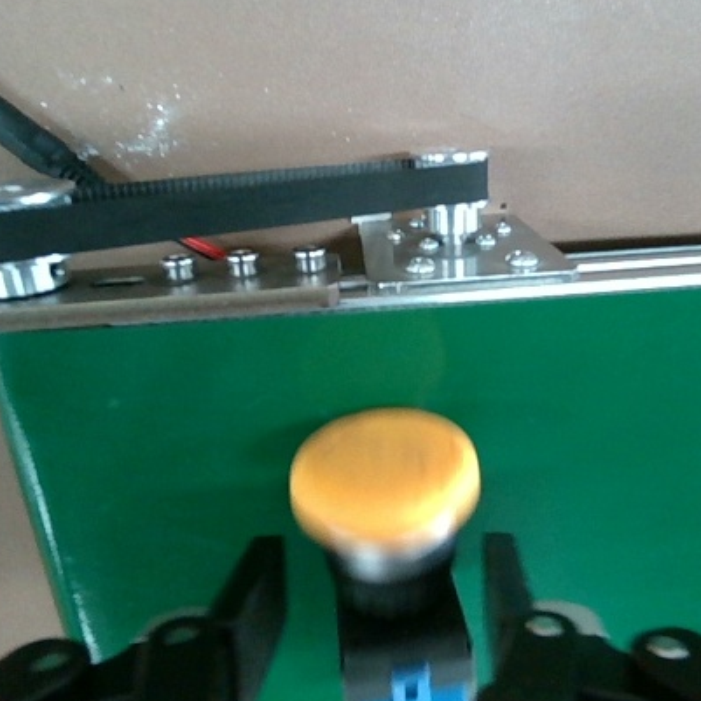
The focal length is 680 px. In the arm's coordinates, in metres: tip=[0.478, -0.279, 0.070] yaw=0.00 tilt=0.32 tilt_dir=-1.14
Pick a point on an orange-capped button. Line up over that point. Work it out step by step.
Orange-capped button: pixel (383, 481)
Going straight down, the gripper lands at: (384, 571)
Error right in the image: about 0.000 m
Error up in the image: about 0.034 m
Image right, in the arm's axes = (cos(yaw), sin(yaw)) = (cos(0.00), sin(0.00)) = (1.000, 0.000)
Image up, in the arm's axes = (-sin(yaw), cos(yaw)) = (0.000, 1.000)
Move = error right * image right + error up * image up = 0.000 * (1.000, 0.000) + 0.034 * (0.000, 1.000) = (0.000, 0.034) m
Goal = tip + move = (0.478, -0.279) + (0.000, 0.034) = (0.478, -0.245) m
Distance to move = sqrt(0.000^2 + 0.034^2) = 0.034 m
Lined up before moving (within 0.02 m)? 0.034 >= 0.02, so no
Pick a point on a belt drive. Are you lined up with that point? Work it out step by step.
Belt drive: pixel (214, 203)
Going straight down, the gripper lands at: (384, 571)
Error right in the image: about -0.033 m
Error up in the image: about 0.087 m
Image right, in the arm's axes = (cos(yaw), sin(yaw)) = (cos(0.00), sin(0.00)) = (1.000, 0.000)
Image up, in the arm's axes = (-sin(yaw), cos(yaw)) = (0.000, 1.000)
Move = error right * image right + error up * image up = -0.033 * (1.000, 0.000) + 0.087 * (0.000, 1.000) = (-0.033, 0.087) m
Goal = tip + move = (0.478, -0.279) + (-0.033, 0.087) = (0.445, -0.192) m
Distance to move = sqrt((-0.033)^2 + 0.087^2) = 0.093 m
Lined up (within 0.02 m)? 0.093 >= 0.02, so no
